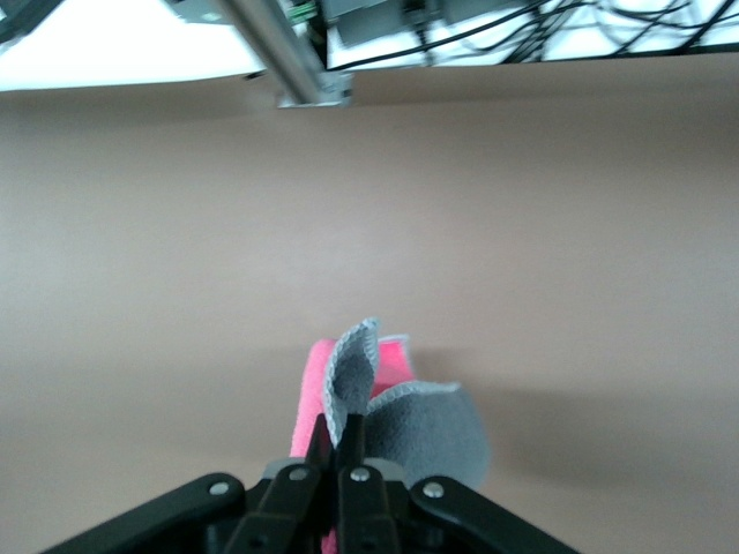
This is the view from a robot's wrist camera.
viewer distance to the towel near (370, 398): 6.8 in
camera-to-spot at pixel (477, 184) distance: 19.0 in
farther item, the spot at pixel (230, 397) vs the spot at pixel (684, 203): the spot at pixel (230, 397)
the spot at pixel (584, 387) depth (from camera): 17.6 in
